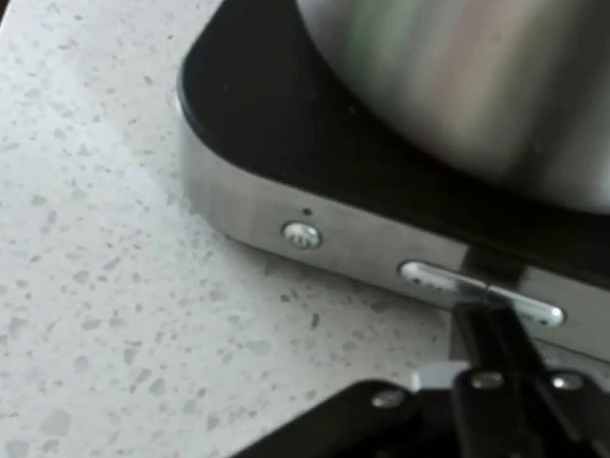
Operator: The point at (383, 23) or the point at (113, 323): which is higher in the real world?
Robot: point at (383, 23)
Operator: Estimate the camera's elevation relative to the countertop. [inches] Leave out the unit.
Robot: 6
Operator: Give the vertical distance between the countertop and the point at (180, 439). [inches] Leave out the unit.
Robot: 0
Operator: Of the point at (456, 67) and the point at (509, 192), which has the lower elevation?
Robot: point at (509, 192)
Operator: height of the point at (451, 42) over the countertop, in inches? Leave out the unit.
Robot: 3
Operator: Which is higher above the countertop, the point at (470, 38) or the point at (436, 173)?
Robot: point at (470, 38)
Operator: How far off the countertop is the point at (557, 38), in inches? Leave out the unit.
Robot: 3
